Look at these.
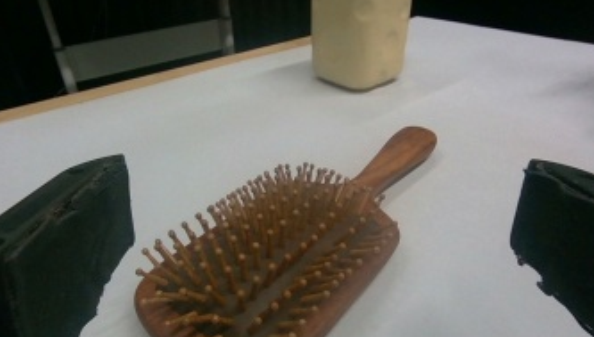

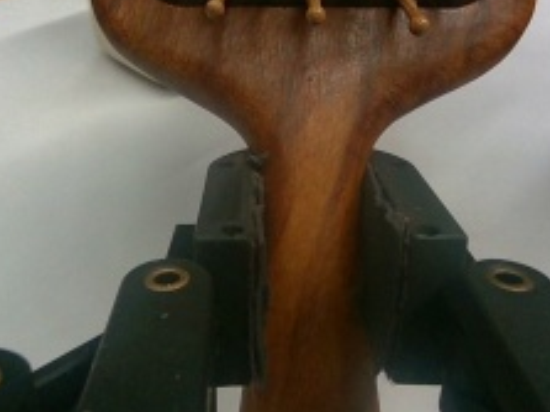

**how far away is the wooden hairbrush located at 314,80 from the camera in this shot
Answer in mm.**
95 mm

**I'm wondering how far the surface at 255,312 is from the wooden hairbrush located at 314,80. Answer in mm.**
43 mm

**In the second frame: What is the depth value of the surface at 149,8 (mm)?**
93 mm

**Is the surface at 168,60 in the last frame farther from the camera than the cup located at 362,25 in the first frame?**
no

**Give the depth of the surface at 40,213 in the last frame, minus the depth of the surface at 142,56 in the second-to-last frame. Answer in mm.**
-1473 mm

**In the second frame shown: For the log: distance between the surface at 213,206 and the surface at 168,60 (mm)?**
30 mm

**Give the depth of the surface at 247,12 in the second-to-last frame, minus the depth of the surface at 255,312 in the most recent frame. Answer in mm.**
1998 mm

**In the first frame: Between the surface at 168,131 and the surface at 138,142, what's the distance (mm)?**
29 mm

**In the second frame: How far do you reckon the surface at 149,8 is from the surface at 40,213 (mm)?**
161 mm

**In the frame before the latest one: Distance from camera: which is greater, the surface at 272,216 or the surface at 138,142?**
the surface at 138,142

